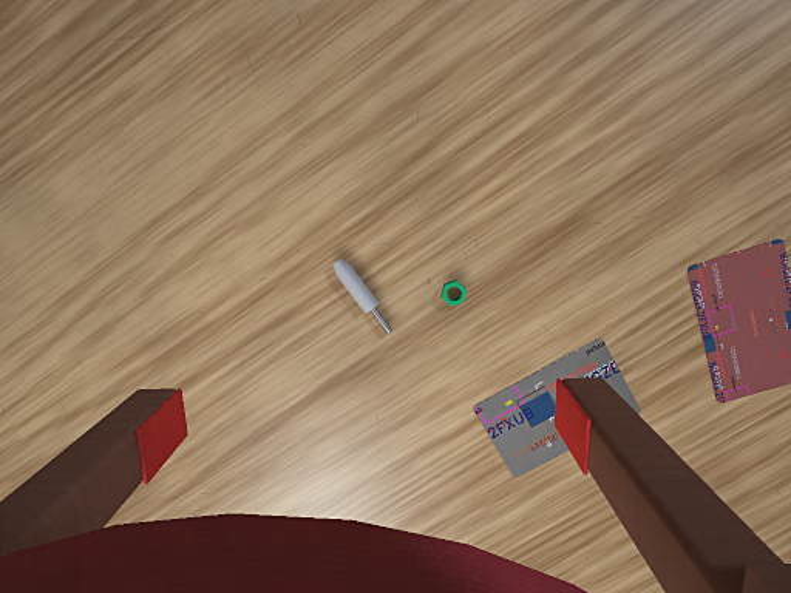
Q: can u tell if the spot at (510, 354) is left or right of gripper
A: right
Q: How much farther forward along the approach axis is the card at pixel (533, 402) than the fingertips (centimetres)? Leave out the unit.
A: 16.5
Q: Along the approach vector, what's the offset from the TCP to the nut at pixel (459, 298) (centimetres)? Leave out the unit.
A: 16.3
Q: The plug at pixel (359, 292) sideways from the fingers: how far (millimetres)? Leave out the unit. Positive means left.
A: 16
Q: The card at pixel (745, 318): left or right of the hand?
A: right
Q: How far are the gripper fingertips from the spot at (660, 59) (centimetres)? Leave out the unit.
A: 25.4
